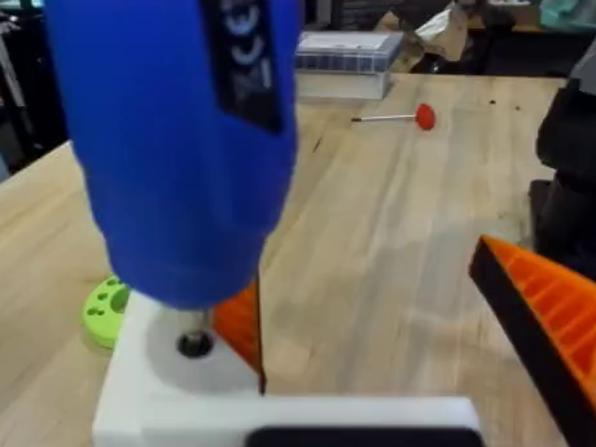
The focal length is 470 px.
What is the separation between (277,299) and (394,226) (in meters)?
0.17

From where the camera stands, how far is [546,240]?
47.9cm

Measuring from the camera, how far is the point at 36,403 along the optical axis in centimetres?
35.1

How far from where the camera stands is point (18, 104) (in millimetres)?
2390

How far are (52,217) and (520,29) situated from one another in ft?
5.33

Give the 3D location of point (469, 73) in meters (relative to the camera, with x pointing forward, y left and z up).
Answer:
(1.622, -0.561, 0.495)

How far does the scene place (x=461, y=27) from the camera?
160.1cm

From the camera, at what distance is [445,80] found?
0.90m

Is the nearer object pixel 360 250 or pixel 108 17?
pixel 108 17

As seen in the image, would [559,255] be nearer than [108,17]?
No

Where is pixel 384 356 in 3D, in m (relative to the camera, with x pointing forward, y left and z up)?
(0.383, -0.068, -0.107)

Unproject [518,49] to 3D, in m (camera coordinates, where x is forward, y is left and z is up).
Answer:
(1.661, -0.733, 0.580)

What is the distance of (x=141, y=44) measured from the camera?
64 millimetres

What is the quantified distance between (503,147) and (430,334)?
372 mm

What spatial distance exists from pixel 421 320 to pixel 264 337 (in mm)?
135

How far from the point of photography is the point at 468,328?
0.41 meters

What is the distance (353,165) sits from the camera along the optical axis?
0.65 metres

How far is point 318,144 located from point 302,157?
4.7cm

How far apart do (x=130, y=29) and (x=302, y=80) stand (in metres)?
0.82

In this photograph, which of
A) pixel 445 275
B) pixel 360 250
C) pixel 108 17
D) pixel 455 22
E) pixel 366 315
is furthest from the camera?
pixel 455 22

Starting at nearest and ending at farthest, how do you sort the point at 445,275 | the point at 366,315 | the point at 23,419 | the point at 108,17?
the point at 108,17
the point at 23,419
the point at 366,315
the point at 445,275

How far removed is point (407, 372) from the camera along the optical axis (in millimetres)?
370

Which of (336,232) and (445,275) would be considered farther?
(336,232)
